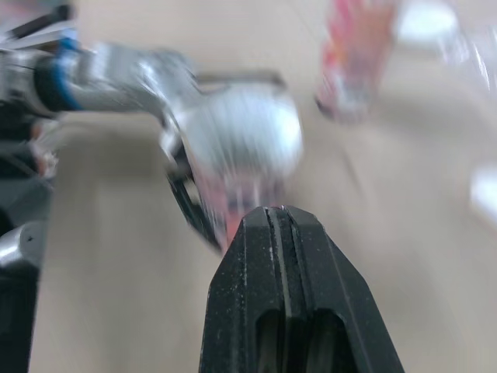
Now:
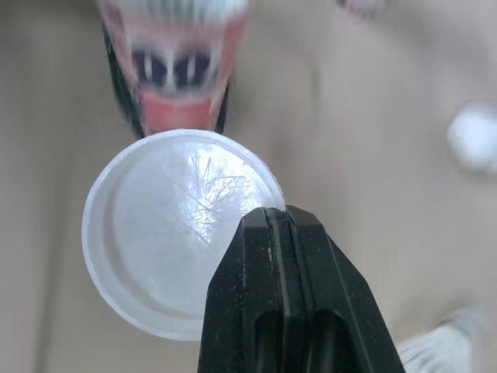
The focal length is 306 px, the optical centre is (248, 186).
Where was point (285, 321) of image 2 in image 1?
on the gripper
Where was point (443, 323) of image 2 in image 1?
out of view
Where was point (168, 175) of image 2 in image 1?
hidden
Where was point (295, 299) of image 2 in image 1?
on the gripper
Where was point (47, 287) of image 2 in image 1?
out of view
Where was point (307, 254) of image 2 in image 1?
on the gripper
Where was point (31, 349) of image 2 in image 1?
out of view
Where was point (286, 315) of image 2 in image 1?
on the gripper
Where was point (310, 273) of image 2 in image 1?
on the gripper
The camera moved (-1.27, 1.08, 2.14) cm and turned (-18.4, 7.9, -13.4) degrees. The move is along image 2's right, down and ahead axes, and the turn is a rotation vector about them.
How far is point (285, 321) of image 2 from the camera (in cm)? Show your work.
In image 1: it moves with the camera, so can't triangulate
Depth by eye ≈ 5.6 cm
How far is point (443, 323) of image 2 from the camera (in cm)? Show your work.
In image 1: out of view, so can't triangulate
Depth by eye ≈ 24.5 cm
